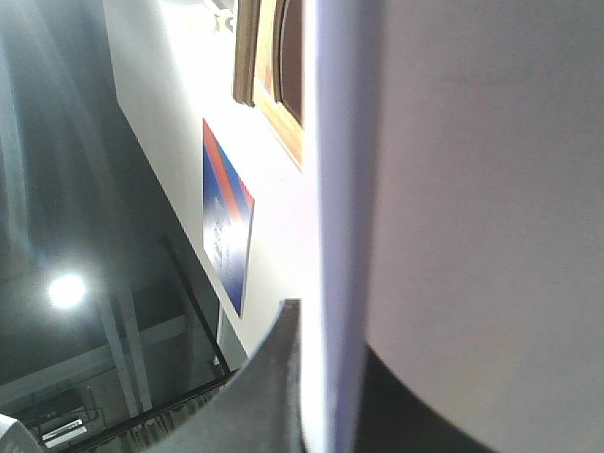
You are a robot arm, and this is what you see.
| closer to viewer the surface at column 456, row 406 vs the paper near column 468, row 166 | the paper near column 468, row 166 |
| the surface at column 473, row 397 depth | 414 mm |
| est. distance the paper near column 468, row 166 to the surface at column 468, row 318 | 126 mm |
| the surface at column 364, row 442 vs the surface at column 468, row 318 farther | the surface at column 468, row 318 |
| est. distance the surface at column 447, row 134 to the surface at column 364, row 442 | 319 mm |
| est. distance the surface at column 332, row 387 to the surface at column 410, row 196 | 314 mm |
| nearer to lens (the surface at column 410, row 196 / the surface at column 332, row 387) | the surface at column 332, row 387 |
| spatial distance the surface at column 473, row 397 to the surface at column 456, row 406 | 18 mm |
